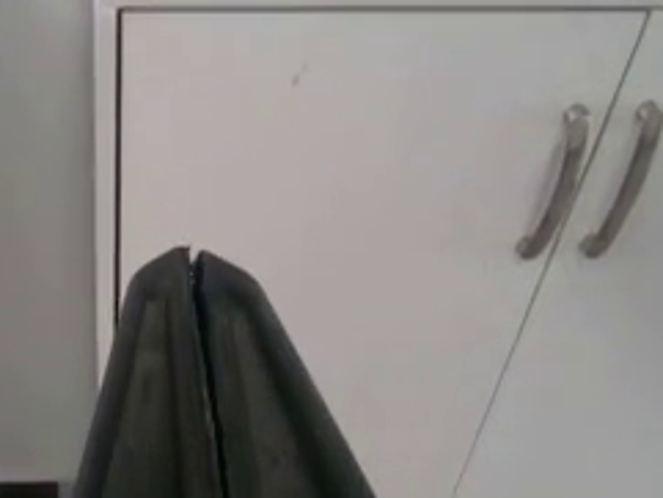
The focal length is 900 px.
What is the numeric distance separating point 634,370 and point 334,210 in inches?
9.71

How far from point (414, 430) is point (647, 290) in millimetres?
163

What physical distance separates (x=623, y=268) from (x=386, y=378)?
14.7 cm

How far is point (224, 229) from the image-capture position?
1.591ft

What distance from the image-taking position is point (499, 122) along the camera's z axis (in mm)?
485

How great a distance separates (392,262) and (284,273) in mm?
60

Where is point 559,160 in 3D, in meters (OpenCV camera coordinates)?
(0.113, -0.044, 0.508)

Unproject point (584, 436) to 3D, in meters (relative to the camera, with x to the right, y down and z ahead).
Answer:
(0.167, 0.129, 0.657)

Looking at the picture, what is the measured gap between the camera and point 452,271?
1.764 ft

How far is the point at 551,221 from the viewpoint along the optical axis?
0.528 metres

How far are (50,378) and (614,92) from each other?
2.024ft

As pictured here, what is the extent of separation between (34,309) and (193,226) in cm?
41.5

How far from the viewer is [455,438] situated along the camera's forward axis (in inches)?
24.79

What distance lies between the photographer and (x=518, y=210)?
20.55 inches

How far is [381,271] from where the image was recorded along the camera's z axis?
526mm

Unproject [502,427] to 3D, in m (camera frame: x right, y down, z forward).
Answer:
(0.110, 0.121, 0.633)

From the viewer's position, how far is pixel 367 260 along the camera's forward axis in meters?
0.518

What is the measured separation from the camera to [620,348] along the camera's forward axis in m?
0.605
